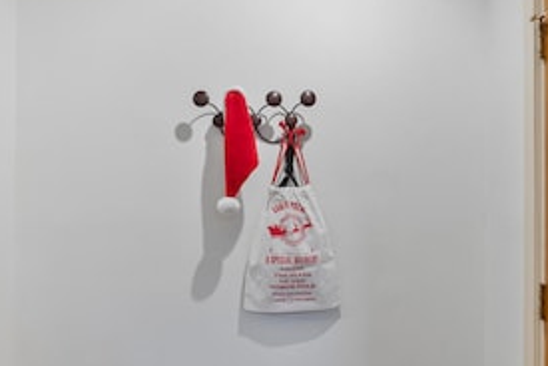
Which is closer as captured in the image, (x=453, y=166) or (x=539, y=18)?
(x=539, y=18)

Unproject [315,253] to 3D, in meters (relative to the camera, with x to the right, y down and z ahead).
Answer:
(0.15, 0.25, 2.39)

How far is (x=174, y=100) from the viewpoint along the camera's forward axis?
2504 millimetres

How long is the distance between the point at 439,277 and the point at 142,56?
4.32 ft

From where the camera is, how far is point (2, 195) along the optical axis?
238cm

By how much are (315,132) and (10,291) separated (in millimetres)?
1192

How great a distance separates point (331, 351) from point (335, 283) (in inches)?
9.6

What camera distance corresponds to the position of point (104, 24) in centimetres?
253

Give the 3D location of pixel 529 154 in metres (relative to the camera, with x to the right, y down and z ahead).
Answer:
(0.76, -0.08, 2.00)

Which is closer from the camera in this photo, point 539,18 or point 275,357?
point 539,18

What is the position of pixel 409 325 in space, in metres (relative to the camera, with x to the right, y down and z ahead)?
(0.49, 0.51, 2.40)

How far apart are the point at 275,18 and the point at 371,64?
0.38 m

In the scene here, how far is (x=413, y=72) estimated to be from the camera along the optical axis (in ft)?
8.17

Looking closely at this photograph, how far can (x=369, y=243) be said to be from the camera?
243 cm

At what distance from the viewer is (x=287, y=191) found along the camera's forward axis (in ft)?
7.93

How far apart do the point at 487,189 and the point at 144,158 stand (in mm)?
1218

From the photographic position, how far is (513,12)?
2.23 meters

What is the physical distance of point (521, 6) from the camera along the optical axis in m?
2.14

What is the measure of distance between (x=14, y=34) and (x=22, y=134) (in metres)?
0.34

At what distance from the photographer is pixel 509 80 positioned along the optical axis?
2.22 meters
